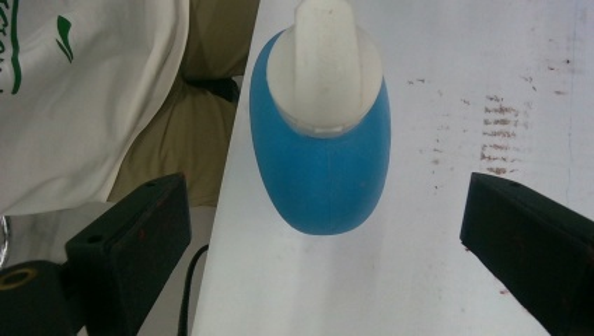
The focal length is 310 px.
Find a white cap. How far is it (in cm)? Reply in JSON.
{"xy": [324, 62], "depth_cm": 7.8}
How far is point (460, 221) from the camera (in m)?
0.26
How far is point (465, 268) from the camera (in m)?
0.26
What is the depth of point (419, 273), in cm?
25.9
